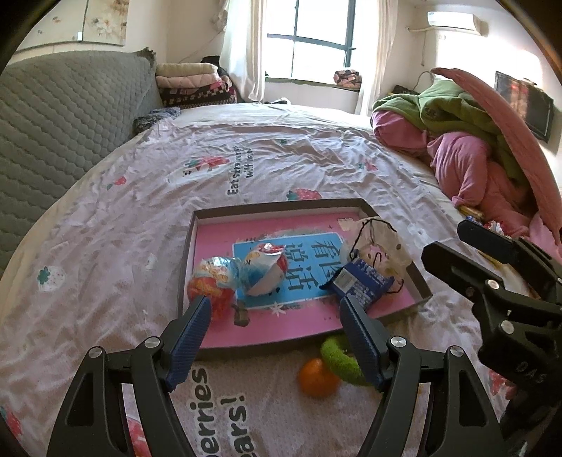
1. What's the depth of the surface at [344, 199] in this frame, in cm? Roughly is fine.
38 cm.
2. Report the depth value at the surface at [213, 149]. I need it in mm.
586 mm.
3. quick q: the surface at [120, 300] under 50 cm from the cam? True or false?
True.
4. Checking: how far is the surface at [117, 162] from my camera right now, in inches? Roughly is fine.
20 in.
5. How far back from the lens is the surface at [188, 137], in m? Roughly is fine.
0.68 m.
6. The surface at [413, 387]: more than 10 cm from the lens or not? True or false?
False.
